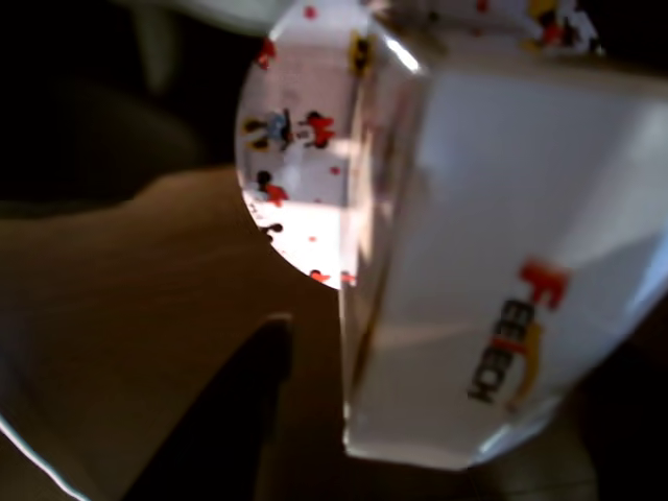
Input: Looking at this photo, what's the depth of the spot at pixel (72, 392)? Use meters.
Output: 0.148 m
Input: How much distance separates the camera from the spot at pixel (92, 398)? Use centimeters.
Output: 15.0 cm
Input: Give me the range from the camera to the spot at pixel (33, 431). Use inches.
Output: 6.2 in
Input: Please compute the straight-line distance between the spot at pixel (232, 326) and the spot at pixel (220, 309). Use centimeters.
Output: 1.1 cm
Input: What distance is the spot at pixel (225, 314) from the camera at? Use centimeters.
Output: 13.3 cm
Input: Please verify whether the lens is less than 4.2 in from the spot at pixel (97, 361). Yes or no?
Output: no
